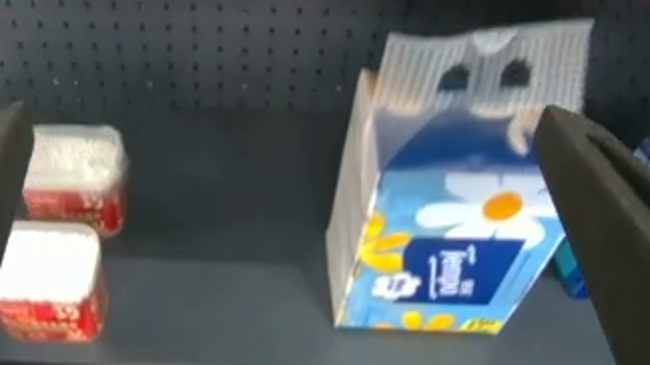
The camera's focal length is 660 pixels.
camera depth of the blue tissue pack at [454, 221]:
44.1 centimetres
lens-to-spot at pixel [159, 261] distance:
56.5 centimetres
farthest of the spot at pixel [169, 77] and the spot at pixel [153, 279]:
the spot at pixel [169, 77]
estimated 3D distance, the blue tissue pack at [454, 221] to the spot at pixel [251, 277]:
20.2 centimetres
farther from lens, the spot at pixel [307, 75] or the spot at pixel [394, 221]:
the spot at pixel [307, 75]
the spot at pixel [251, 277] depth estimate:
56.9 centimetres
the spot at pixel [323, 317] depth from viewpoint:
55.5 centimetres
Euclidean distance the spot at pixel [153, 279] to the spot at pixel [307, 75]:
25.7 centimetres
